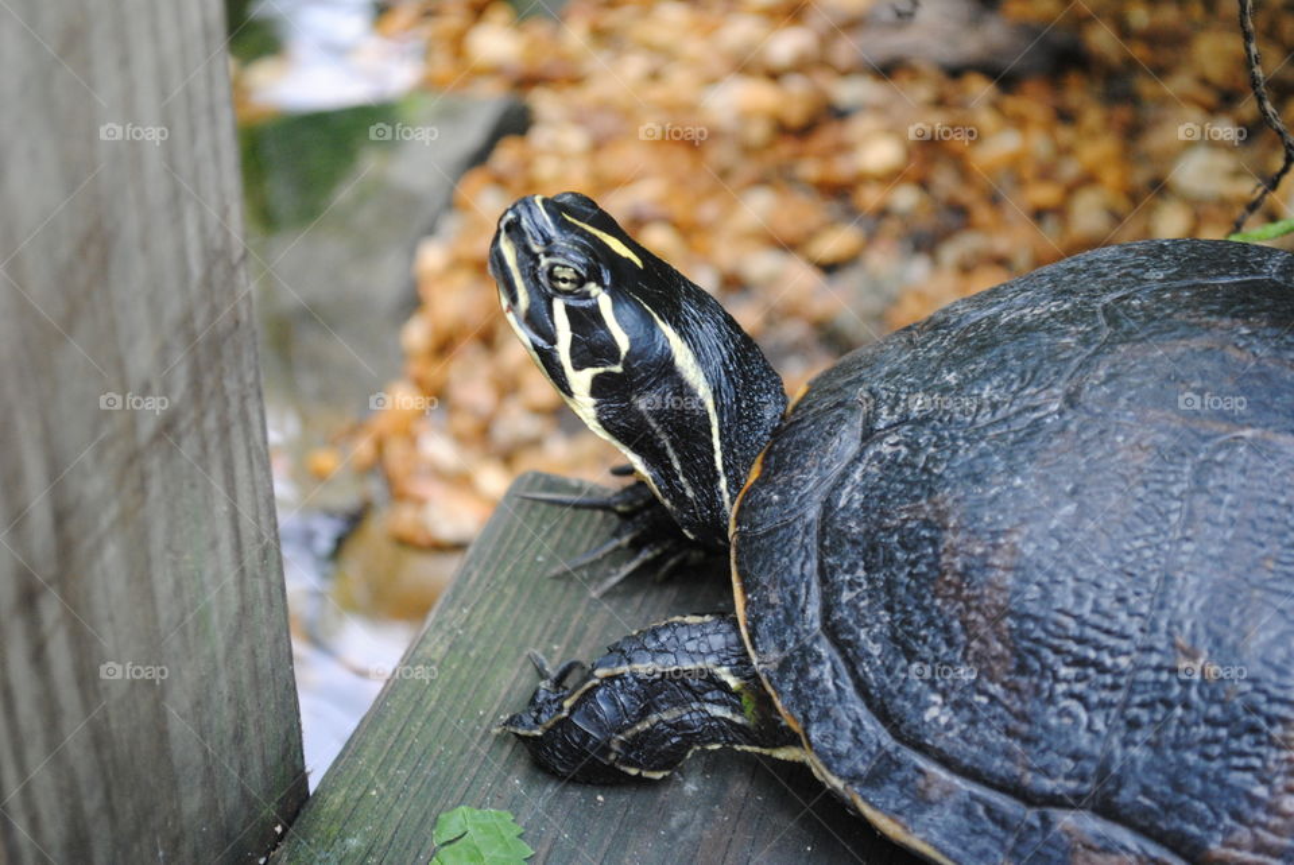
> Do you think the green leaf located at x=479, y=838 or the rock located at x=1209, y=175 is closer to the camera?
Pretty sure it's the green leaf.
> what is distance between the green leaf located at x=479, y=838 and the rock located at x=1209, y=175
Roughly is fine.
Straight line: 53 cm.
